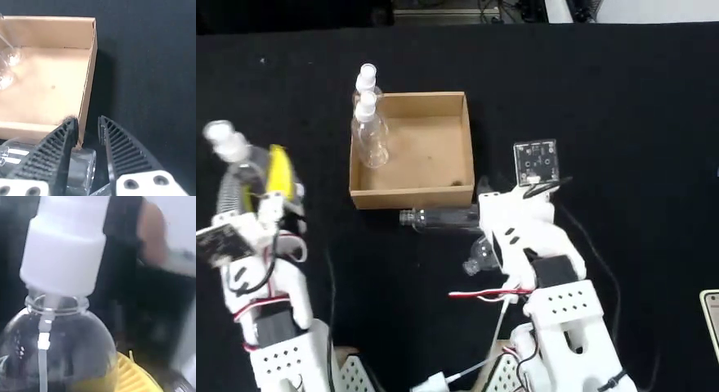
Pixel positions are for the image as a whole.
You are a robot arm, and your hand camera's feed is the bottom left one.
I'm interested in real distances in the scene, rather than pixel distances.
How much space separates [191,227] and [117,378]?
1.706 m

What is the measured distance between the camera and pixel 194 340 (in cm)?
178.6

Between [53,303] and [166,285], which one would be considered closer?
[53,303]

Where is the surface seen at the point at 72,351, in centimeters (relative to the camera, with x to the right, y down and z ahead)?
(-0.8, 1.7, 9.3)

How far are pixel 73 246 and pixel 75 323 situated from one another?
24mm

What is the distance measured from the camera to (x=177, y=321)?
1558mm

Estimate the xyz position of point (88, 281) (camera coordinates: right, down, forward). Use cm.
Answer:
(-0.3, -0.4, 9.2)

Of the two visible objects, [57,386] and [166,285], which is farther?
[166,285]

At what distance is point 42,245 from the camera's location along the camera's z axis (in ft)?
0.285

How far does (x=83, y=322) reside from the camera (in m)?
0.097

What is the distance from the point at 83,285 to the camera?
3.58 inches

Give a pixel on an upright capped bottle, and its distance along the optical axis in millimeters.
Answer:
[51,371], 91 millimeters

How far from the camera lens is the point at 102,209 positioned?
0.087m

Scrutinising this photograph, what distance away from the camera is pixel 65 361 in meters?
0.092

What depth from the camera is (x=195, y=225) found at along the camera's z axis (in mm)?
1692

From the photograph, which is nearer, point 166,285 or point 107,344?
point 107,344
